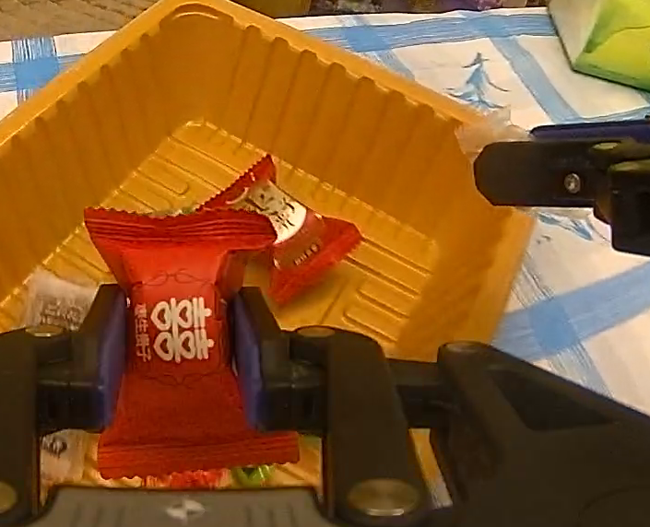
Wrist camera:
What depth would a depth sensor at the camera report for the red candy packet at (x=179, y=334)?
=> 143 mm
The orange tray at (x=349, y=104) closer than the spot at pixel (x=31, y=248)? True or false?
=> false
Pick the farther one: the spot at pixel (x=277, y=4) or the spot at pixel (x=5, y=53).
=> the spot at pixel (x=277, y=4)
Range to the spot at pixel (x=305, y=21)?
=> 457 mm
